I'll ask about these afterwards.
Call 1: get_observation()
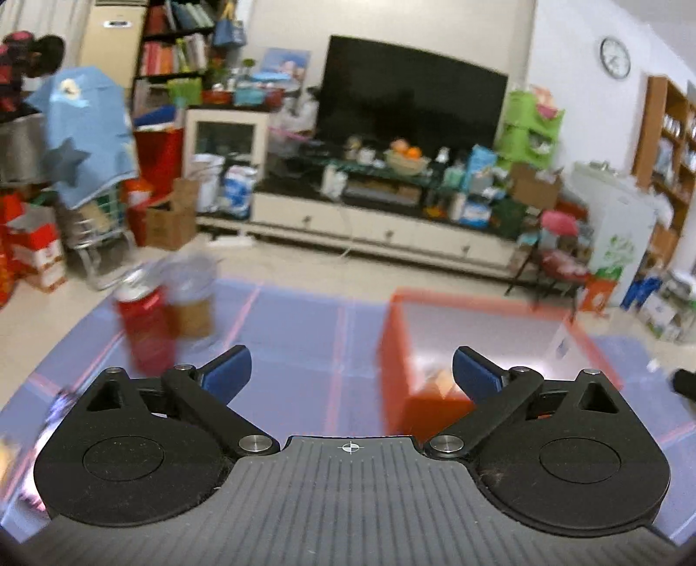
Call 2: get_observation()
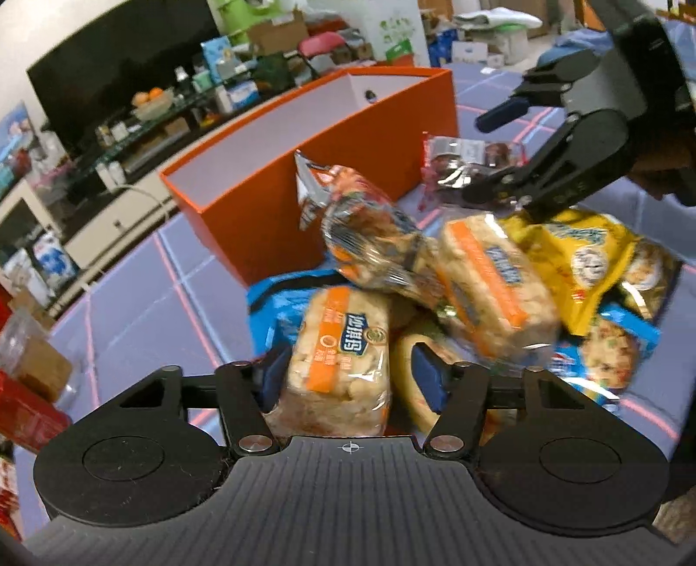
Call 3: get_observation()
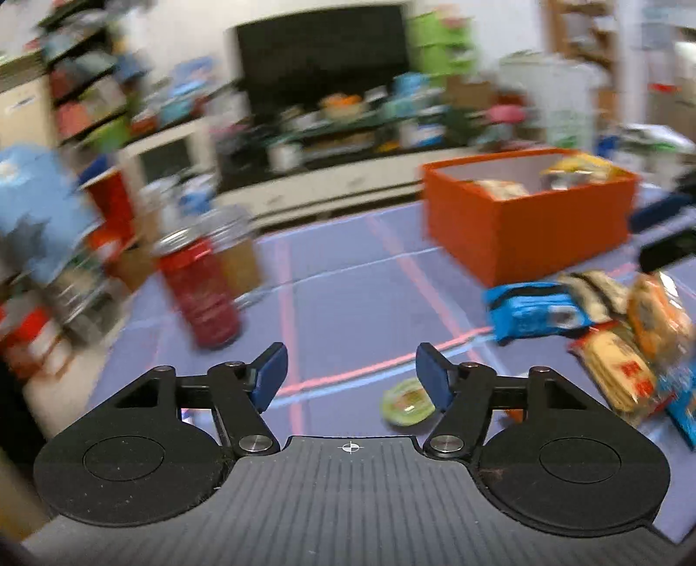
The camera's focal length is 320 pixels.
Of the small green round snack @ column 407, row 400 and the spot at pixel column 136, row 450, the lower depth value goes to the spot at pixel column 136, row 450.
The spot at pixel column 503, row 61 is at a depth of 1743 millimetres.
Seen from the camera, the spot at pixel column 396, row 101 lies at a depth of 1529 millimetres.
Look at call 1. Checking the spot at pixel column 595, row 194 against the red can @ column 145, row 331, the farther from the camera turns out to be the spot at pixel column 595, row 194.
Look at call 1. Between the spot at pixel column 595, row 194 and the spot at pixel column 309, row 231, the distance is 1749 millimetres.
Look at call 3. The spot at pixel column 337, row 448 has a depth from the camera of 61 millimetres.
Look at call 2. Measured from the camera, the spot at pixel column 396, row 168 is 289 millimetres away.
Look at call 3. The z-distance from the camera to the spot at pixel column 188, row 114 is 1356 millimetres.
